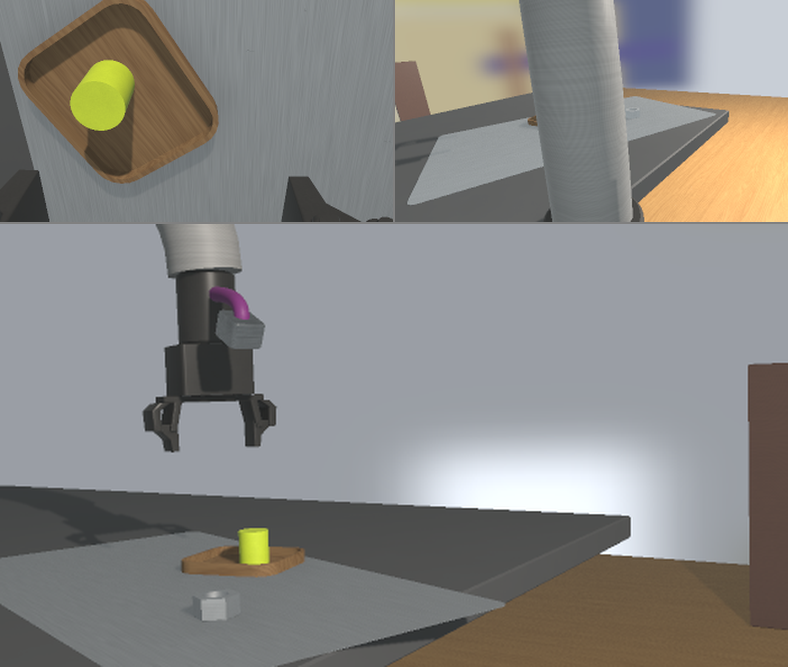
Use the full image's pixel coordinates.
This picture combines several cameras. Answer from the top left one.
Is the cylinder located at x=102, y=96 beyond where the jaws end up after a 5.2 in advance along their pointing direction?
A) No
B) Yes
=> A
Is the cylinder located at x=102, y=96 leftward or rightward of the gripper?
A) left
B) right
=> A
